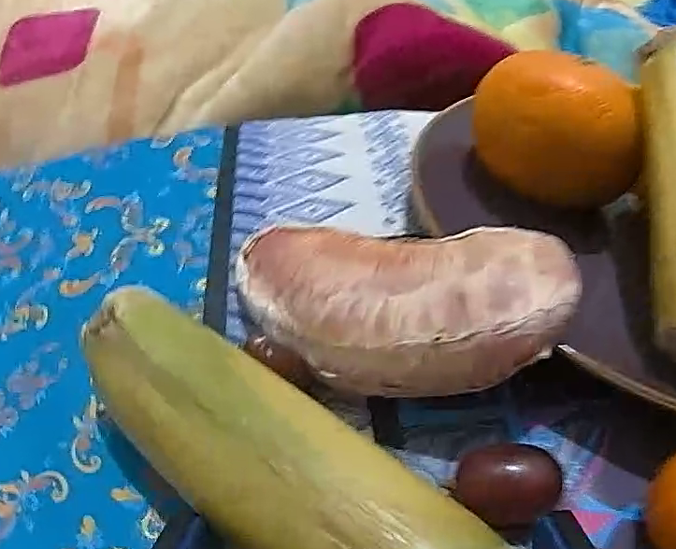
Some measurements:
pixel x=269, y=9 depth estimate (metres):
0.456
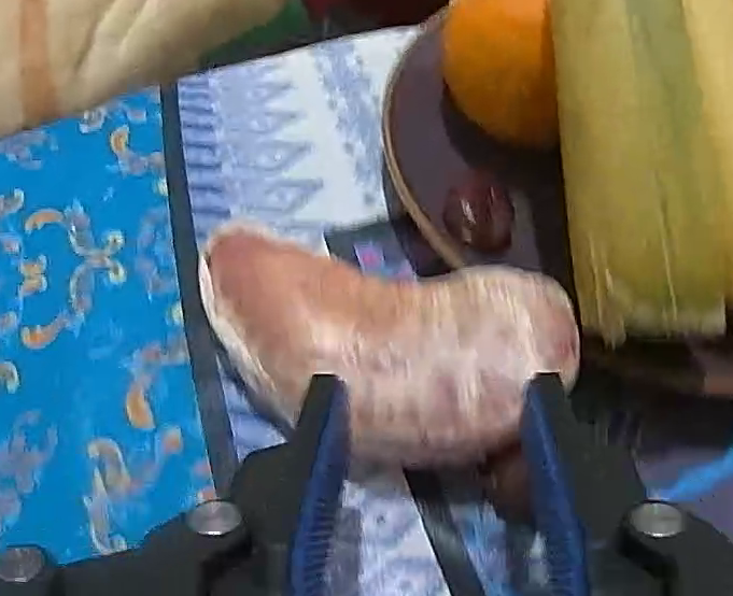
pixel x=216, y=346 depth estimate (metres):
0.182
